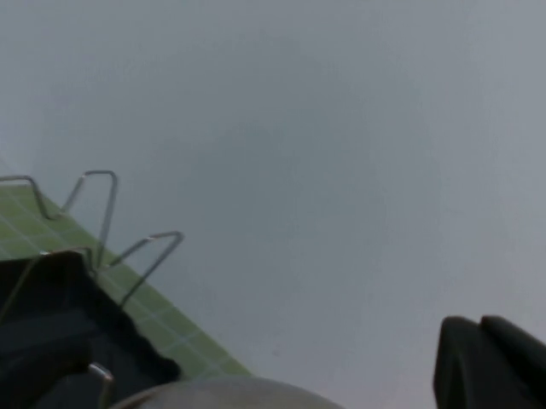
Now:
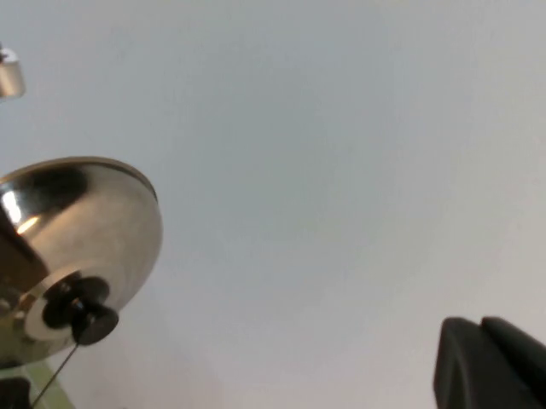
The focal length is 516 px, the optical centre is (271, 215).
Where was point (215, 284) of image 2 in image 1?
[230, 75]
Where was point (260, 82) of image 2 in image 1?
out of view
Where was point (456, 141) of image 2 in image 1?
out of view
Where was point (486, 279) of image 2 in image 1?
out of view
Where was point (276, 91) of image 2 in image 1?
out of view
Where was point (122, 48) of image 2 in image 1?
out of view
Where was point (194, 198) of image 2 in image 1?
out of view
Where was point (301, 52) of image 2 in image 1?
out of view
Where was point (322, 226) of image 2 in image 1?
out of view
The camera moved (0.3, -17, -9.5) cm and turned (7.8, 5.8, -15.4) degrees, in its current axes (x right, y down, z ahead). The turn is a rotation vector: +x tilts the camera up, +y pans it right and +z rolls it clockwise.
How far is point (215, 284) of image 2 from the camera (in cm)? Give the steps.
Same point in image 1: (230, 75)
Lens distortion: small
With the camera's turn undone = (230, 75) rotated by (-7.8, -5.8, 15.4) degrees = (208, 134)
Disparity in y = 134 − 284 = -150 px
Pixels from centre = 134 − 215 = -81 px
Depth = (focal length × move down − pixels from centre × move ahead) / disparity = (516 × (-17) − (-81) × (-9.5)) / (-150) = (-8772 − 769.5) / (-150) = -9541.5 / (-150) = 63.6 cm
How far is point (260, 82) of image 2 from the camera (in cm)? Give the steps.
Same point in image 1: out of view, so can't triangulate
Depth by eye ≈ 61.5 cm
